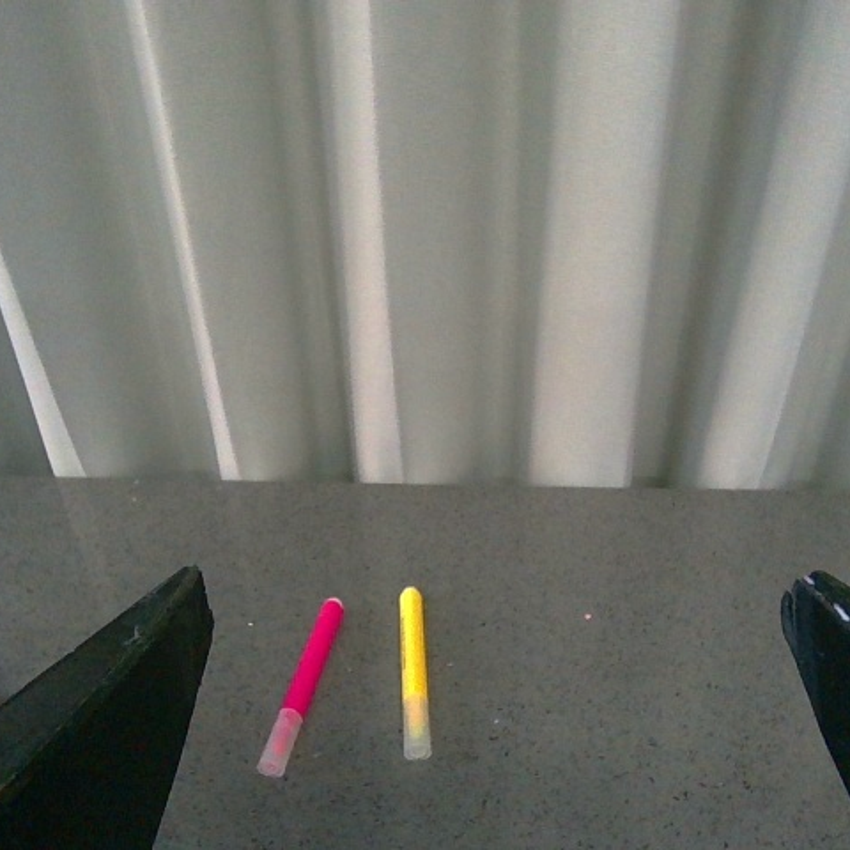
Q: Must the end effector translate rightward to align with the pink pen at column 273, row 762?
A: No
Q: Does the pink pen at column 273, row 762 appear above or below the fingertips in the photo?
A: In the photo, the pink pen at column 273, row 762 is below the fingertips.
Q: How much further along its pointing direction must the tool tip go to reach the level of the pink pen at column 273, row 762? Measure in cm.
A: 17.6 cm from the fingertips.
